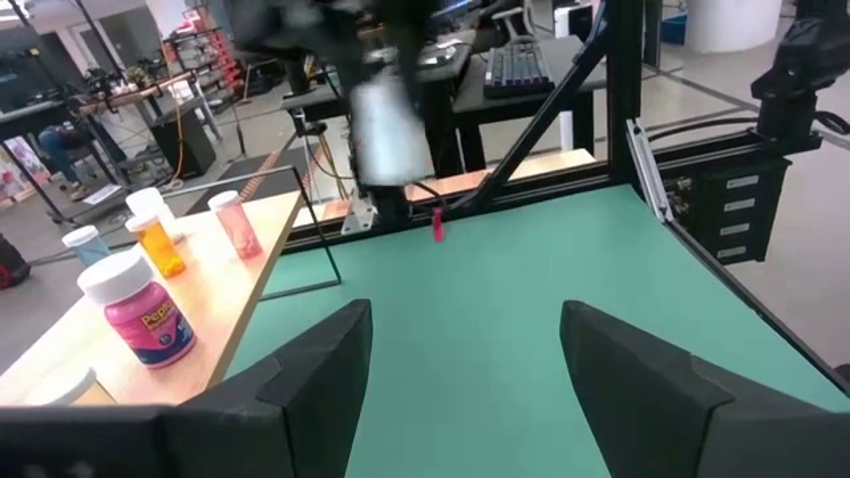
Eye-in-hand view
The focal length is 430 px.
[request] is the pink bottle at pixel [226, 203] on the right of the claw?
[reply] no
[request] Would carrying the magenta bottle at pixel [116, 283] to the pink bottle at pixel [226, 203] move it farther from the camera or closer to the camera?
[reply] farther
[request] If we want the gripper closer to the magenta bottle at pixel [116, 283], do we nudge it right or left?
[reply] left
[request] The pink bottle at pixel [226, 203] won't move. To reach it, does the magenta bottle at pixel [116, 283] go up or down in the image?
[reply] up
